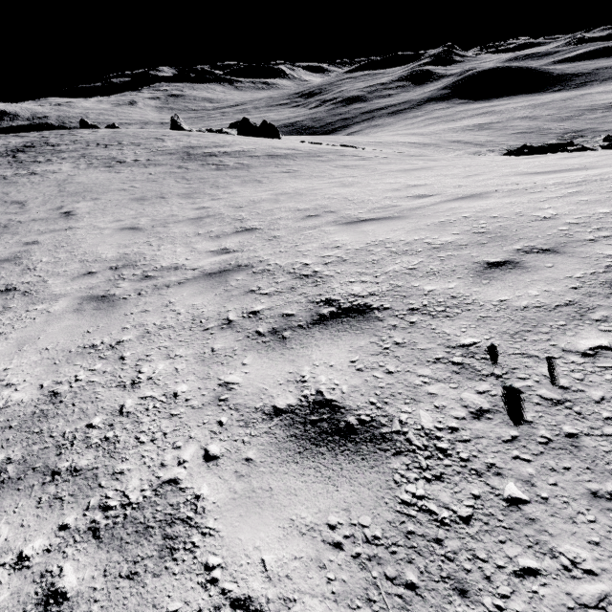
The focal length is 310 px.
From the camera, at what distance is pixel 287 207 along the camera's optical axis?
23.2 ft

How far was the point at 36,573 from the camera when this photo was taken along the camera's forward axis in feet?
4.10

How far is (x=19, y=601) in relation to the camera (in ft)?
3.82

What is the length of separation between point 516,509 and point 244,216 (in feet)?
22.6

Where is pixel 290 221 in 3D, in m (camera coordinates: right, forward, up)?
(-0.32, 6.12, 1.69)

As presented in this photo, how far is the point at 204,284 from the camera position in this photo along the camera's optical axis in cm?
389

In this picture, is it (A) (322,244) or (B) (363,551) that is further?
(A) (322,244)

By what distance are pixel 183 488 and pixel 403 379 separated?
1.24m

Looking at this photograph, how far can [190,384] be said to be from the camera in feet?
7.02

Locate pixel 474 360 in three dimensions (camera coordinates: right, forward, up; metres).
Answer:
(0.94, 1.71, -0.31)

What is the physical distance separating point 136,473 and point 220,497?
1.77 ft

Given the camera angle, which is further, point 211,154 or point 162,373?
point 211,154

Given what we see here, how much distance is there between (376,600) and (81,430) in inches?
75.0

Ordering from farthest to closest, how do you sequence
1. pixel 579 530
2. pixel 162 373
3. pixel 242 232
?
pixel 242 232, pixel 162 373, pixel 579 530

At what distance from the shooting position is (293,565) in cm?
107

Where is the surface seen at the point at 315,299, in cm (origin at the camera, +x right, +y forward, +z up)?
(8, 280, 6)

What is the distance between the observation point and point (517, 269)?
95.7 inches

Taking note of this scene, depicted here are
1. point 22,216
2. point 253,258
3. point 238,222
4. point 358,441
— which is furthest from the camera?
point 22,216

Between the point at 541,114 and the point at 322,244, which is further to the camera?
the point at 541,114

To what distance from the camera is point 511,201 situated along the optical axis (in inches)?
159

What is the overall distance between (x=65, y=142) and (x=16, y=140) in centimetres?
1442

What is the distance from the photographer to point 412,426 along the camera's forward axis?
4.77 ft

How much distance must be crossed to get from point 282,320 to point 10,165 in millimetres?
33138
